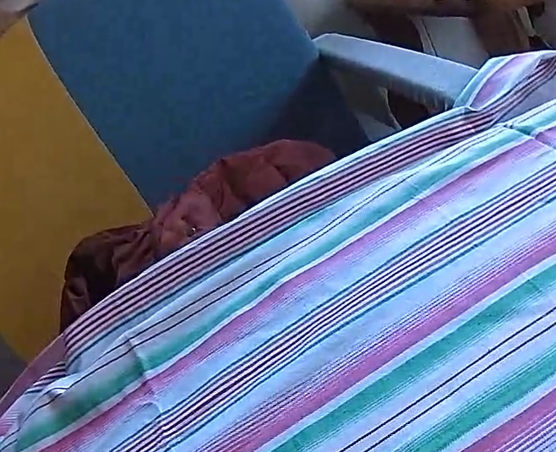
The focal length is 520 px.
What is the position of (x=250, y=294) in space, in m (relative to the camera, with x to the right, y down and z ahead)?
(-0.019, 0.048, 0.369)

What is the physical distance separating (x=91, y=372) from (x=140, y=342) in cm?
4.5

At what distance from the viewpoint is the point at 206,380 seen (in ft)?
1.059

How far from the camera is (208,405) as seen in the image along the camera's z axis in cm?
30.5

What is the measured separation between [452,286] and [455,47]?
1.010 m

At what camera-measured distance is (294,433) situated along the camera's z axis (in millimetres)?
255

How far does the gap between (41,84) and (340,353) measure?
0.764 metres

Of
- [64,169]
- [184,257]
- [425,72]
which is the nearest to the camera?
[184,257]

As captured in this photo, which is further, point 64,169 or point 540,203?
point 64,169

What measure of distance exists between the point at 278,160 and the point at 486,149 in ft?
1.245

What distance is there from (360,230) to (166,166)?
22.28 inches

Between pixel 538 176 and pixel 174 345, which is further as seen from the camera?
pixel 174 345

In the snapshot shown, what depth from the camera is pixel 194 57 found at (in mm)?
833

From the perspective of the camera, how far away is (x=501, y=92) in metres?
0.451

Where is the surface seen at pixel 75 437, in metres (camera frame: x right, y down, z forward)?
(-0.158, 0.146, 0.348)

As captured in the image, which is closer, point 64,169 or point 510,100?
point 510,100

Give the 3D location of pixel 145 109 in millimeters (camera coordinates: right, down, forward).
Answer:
(-220, -203, 839)

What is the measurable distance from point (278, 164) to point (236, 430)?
1.567 ft

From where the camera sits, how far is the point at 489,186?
1.110 ft

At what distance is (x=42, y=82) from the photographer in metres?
0.810

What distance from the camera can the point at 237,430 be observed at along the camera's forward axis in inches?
10.90

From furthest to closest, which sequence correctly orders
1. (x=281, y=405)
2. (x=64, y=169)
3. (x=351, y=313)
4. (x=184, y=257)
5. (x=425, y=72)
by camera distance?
1. (x=64, y=169)
2. (x=425, y=72)
3. (x=184, y=257)
4. (x=351, y=313)
5. (x=281, y=405)

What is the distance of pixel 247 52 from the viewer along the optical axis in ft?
2.765
